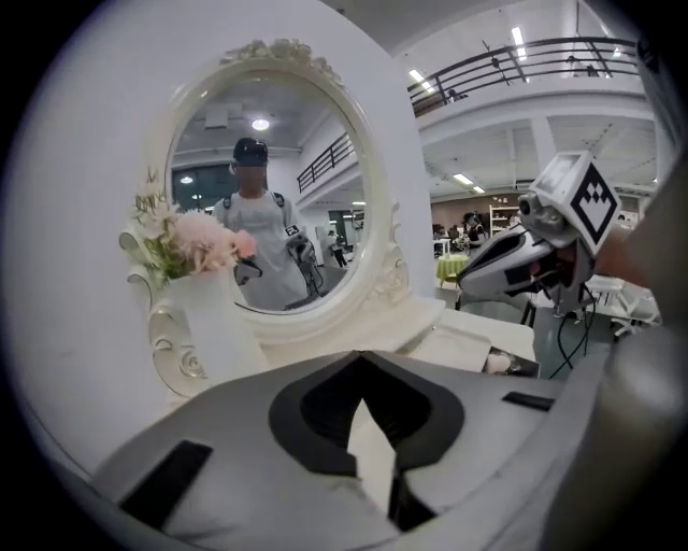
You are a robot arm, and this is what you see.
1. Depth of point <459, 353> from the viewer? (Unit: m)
Depth: 0.285 meters.
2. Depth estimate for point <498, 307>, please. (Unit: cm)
It's about 85.6 centimeters away.
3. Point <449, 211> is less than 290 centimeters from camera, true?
No.
